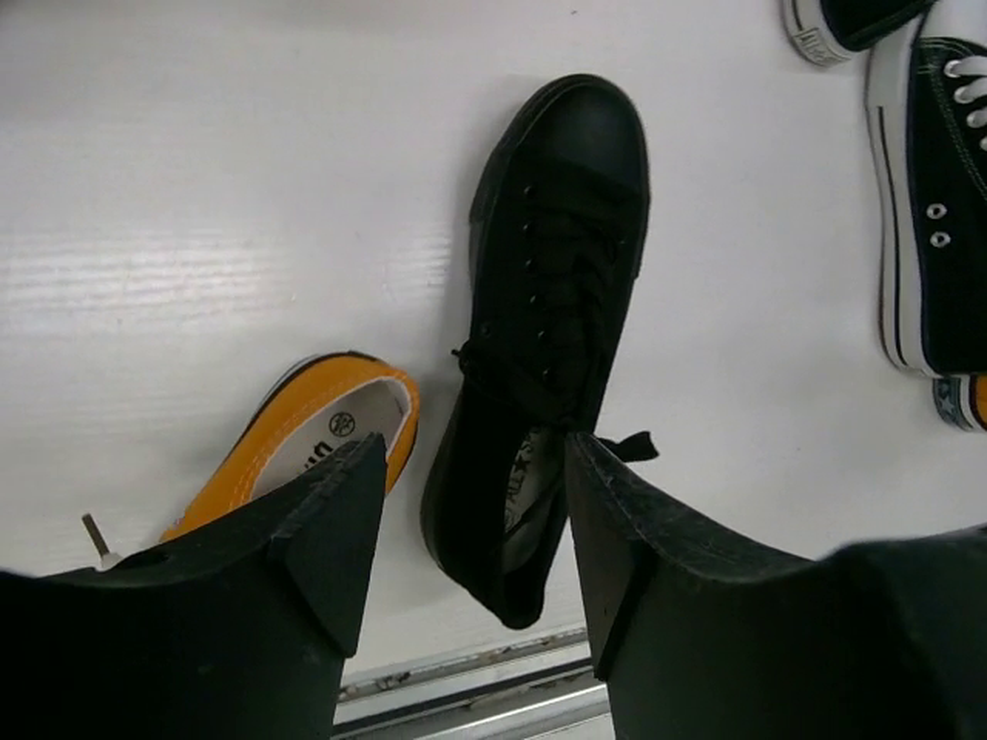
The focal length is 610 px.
How must the orange sneaker at <318, 433> translate in the camera frame (left/right, up/down, forward/back) to arrive where the all-black shoe at <548, 309> is? Answer in centimetres. No need to be exact.
=> right: 10, up: 5, forward: 0
Compared with 10 centimeters, is the all-black shoe wider? True or false?
=> False
